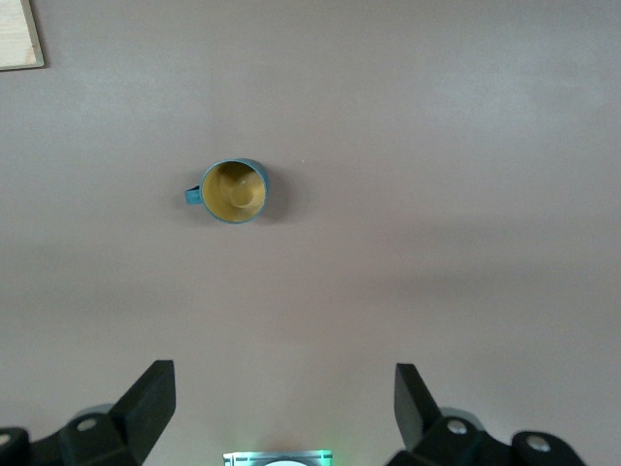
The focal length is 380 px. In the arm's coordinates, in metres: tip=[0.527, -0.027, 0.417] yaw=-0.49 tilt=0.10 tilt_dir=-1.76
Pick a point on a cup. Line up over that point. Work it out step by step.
Cup: at (234, 188)
Spot straight below the gripper: (294, 216)
Offset right in the picture ≈ -0.089 m
Offset up in the picture ≈ 0.043 m
Picture right, in the arm's axes = (cos(yaw), sin(yaw)) = (cos(-0.49), sin(-0.49)) = (0.882, -0.471)
Picture up, in the arm's axes = (-sin(yaw), cos(yaw)) = (0.471, 0.882)
Move = offset right × picture right + offset up × picture up = -0.089 × (0.882, -0.471) + 0.043 × (0.471, 0.882) = (-0.058, 0.080) m
Target = tip + move = (0.527, -0.027) + (-0.058, 0.080) = (0.469, 0.053) m
Length of the move = √((-0.058)² + 0.080²) = 0.099 m
Lined up already (within 0.02 m)? 0.099 ≥ 0.02, so no
